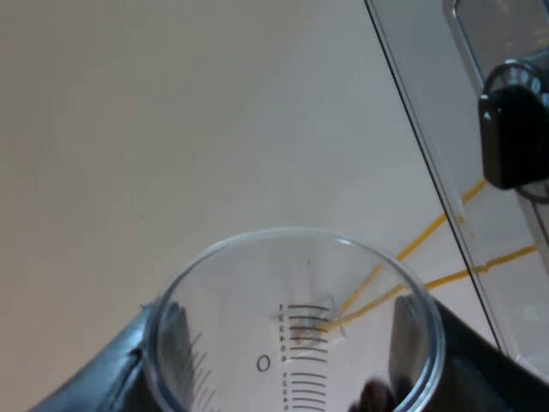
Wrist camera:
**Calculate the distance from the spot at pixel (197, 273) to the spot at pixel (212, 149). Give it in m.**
0.678

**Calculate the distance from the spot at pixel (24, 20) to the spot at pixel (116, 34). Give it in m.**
0.124

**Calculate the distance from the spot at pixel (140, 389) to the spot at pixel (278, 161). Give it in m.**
0.725

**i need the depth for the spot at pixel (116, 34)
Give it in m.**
0.753

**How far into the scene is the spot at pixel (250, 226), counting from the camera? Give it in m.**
0.787

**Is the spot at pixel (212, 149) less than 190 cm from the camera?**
Yes.

